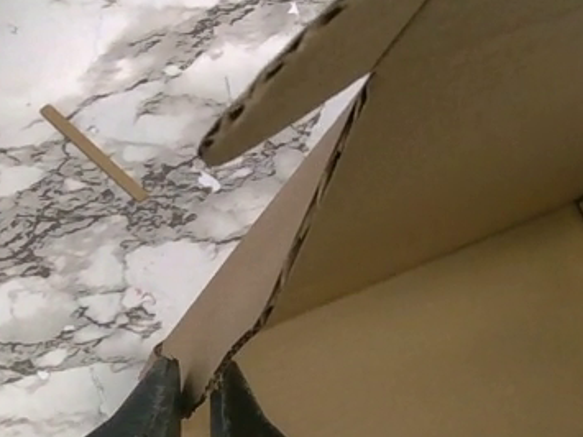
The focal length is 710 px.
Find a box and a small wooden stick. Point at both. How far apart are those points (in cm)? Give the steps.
Box: at (459, 304), depth ≈ 25.8 cm
Small wooden stick: at (53, 115), depth ≈ 25.9 cm
Difference across the image ≈ 16.3 cm
Depth difference = 25.9 - 25.8 = 0.1 cm
Straight-line distance = √(difference across the image² + depth difference²) = √(16.3² + 0.1²) = 16.3 cm
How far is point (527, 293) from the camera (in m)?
0.265
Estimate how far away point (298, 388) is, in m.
0.240
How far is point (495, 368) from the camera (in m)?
0.255
